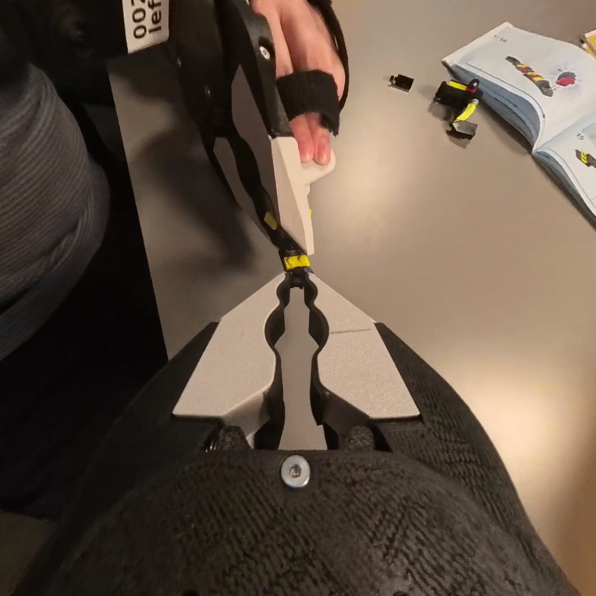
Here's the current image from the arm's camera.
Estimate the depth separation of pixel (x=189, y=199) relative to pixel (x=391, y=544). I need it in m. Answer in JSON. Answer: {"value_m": 0.168}
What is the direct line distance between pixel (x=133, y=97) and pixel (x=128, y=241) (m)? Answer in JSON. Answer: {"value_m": 0.136}
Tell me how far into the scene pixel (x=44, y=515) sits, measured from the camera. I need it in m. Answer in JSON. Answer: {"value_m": 0.233}
